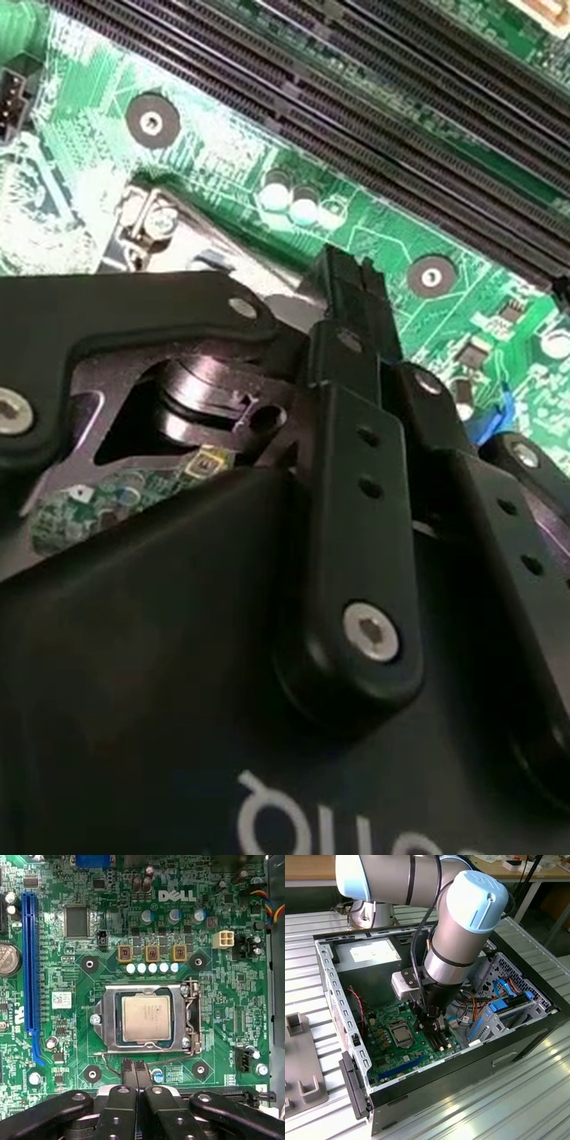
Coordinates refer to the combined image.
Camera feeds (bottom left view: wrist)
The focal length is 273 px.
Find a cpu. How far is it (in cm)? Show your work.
Pixel: (145, 1016)
Edges: (122, 1018), (170, 1018)
Size in pixels = 170 - 122 = 48 px
Actual size ~ 3.2 cm
Depth = focal length * actual size / size in pixels = 273 * 3.2 / 48 = 18.2 cm
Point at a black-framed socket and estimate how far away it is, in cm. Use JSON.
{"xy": [103, 1022], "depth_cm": 18.5}
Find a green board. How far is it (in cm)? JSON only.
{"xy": [55, 919], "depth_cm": 18.6}
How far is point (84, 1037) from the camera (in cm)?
18.7
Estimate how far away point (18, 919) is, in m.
0.18
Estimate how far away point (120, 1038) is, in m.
0.18
